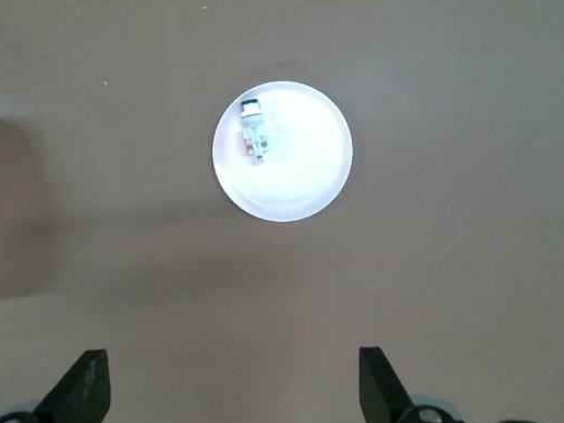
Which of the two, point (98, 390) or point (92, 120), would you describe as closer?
point (98, 390)

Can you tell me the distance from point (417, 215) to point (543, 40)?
27.8 cm

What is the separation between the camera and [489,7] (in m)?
0.55

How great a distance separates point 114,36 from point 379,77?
357 millimetres

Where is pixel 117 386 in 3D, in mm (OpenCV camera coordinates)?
(-244, 259, 621)

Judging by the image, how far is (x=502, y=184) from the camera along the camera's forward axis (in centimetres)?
58.4

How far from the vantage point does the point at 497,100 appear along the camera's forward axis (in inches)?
22.38

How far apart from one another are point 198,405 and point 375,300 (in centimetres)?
30.2

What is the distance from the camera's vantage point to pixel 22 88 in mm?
559

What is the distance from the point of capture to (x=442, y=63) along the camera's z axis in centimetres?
56.1

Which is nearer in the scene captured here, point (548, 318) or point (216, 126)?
point (216, 126)

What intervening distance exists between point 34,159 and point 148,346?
1.020 ft

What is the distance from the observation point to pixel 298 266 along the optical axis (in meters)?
0.60

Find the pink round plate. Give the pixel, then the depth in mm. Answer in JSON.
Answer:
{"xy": [283, 151], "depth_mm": 575}

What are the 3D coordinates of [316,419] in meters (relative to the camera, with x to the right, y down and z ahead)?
(0.049, 0.305, 0.631)

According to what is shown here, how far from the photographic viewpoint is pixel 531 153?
1.899 feet

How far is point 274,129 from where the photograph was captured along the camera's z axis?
56.9 centimetres

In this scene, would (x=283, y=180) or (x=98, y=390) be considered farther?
(x=283, y=180)
